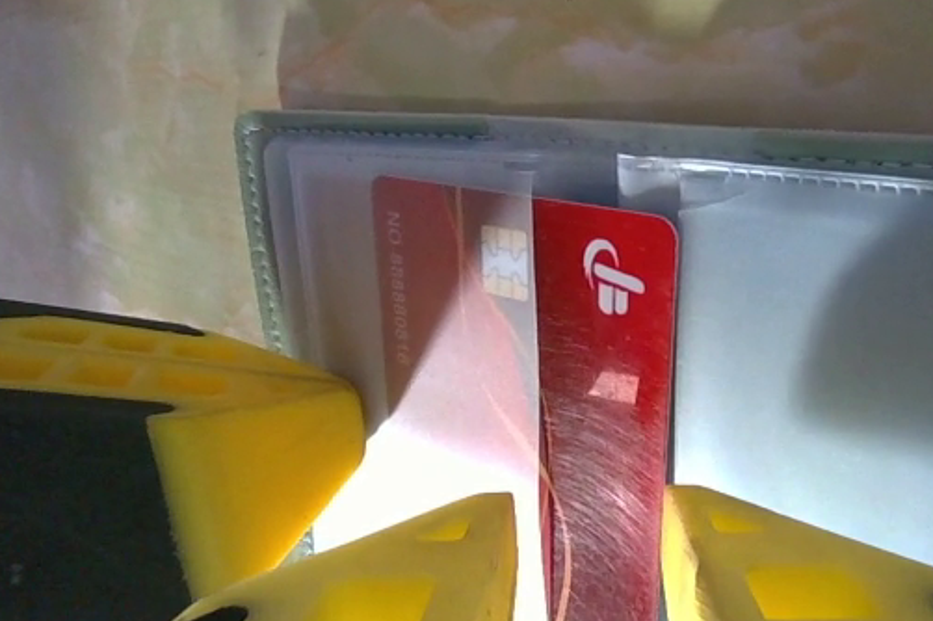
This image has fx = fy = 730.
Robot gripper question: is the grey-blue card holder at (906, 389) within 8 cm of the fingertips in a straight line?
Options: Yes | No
Yes
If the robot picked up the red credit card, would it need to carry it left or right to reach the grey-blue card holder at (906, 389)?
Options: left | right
right
